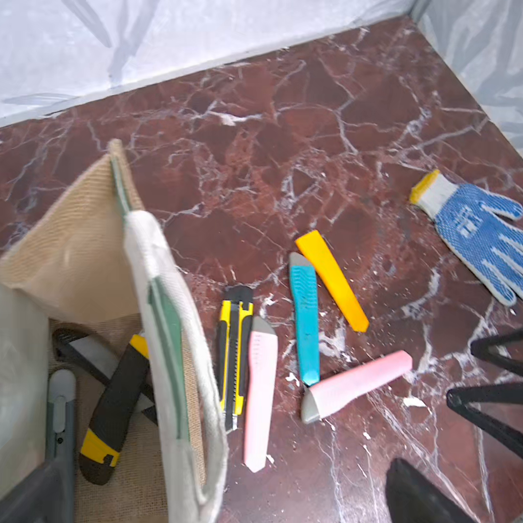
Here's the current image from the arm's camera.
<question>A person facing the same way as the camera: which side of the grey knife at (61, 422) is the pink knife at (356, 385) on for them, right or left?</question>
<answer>right</answer>
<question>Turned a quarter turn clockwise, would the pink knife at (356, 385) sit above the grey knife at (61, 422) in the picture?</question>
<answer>no</answer>
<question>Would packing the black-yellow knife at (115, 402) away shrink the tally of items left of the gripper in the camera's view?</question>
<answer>yes</answer>
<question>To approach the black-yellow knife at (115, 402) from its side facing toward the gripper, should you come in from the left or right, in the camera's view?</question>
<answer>right</answer>
